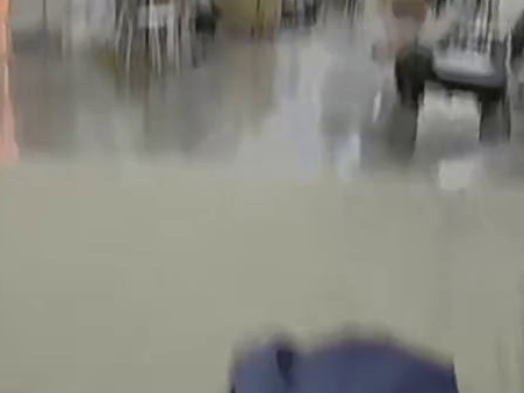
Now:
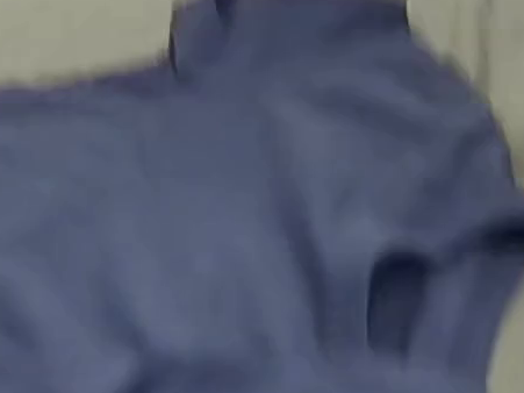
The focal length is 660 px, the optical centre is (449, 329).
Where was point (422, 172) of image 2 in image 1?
out of view
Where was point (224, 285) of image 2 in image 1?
out of view
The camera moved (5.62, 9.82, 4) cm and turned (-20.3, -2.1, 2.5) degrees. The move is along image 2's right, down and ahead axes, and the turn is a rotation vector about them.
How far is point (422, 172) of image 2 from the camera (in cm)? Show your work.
In image 1: out of view, so can't triangulate
Estimated depth ~ 32.9 cm
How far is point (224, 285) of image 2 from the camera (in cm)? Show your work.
In image 1: out of view, so can't triangulate
Estimated depth ~ 28.5 cm
